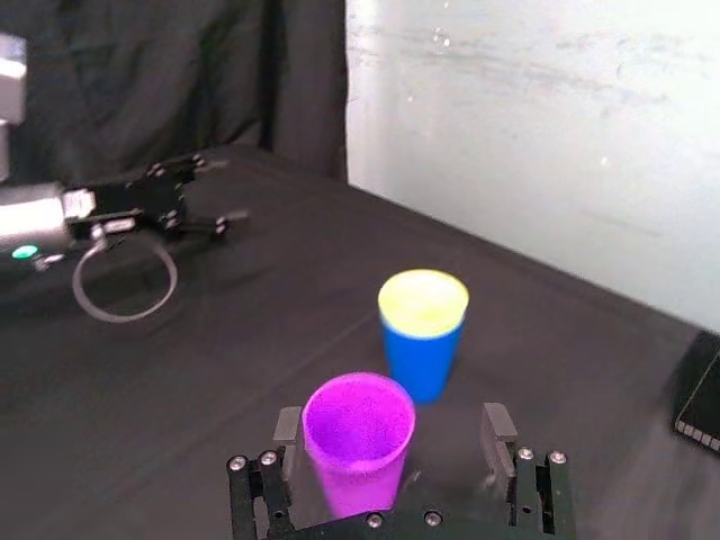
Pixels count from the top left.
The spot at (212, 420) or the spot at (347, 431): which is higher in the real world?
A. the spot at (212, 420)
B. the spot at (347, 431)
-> B
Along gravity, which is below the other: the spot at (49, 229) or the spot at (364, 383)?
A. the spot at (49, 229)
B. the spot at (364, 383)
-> B
